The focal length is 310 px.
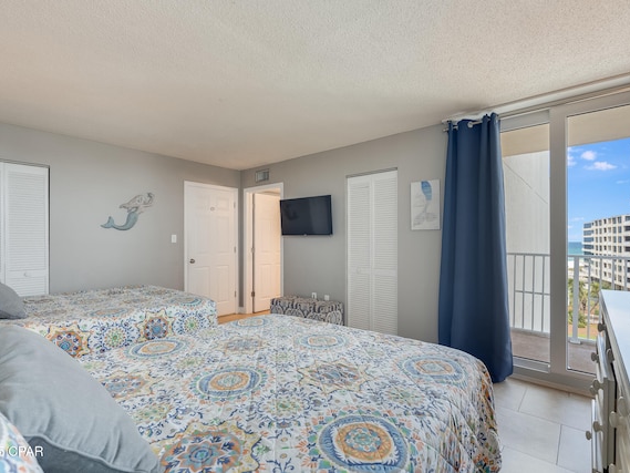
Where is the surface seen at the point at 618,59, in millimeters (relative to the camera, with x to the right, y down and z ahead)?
(2046, -1195, 2069)

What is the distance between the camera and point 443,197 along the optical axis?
3.27 metres

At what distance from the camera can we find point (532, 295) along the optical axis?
3.81 metres

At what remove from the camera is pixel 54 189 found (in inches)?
139

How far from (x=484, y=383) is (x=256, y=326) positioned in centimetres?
140

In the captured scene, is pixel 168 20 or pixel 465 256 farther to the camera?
pixel 465 256

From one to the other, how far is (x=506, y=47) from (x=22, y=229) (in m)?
4.69

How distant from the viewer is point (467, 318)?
2.94m

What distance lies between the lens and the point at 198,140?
380 centimetres

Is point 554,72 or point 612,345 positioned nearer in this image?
point 612,345

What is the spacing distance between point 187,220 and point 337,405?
421cm

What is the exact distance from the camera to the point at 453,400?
1209 mm

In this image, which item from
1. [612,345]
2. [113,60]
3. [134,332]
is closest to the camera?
[612,345]

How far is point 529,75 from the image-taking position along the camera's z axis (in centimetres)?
229

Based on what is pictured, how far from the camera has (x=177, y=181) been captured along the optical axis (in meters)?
4.60

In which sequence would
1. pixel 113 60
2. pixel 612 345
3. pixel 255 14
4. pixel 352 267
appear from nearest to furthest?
pixel 612 345
pixel 255 14
pixel 113 60
pixel 352 267

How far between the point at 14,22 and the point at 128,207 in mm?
2638

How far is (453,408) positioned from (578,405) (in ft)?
6.63

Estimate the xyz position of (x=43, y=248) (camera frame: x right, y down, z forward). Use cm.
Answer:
(-302, 14, 347)

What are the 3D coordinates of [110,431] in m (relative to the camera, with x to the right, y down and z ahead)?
(-0.49, 0.47, 0.74)

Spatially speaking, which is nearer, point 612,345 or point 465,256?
point 612,345

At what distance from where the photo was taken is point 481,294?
2.89 metres

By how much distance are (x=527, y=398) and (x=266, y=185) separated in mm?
4215
